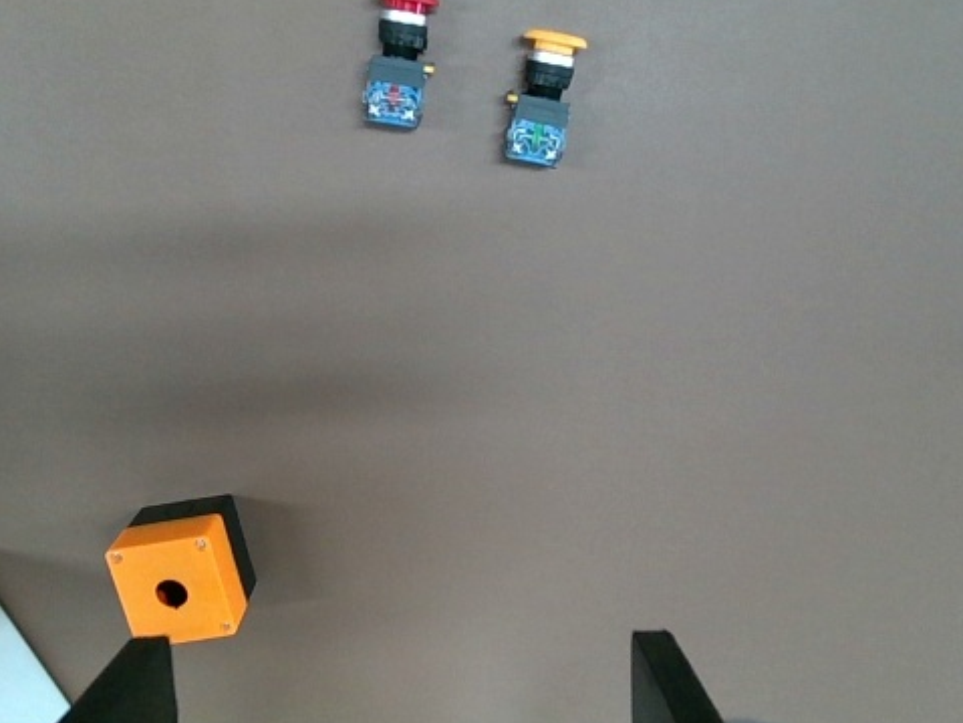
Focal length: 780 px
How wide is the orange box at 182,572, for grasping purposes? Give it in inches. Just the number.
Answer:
3.5
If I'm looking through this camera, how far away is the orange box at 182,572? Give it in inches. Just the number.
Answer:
20.3
